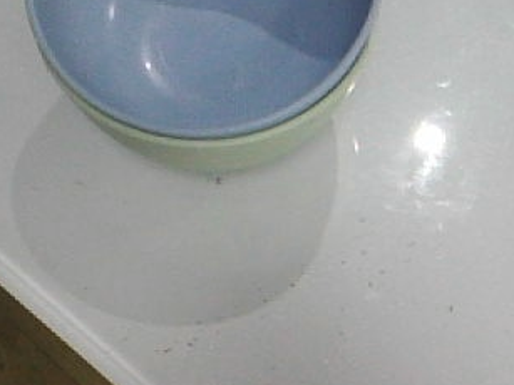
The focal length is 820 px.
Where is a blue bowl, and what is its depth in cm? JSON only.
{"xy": [195, 12], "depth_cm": 37.4}
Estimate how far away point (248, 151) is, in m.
0.310
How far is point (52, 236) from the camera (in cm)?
34.6
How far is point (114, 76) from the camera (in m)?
0.355
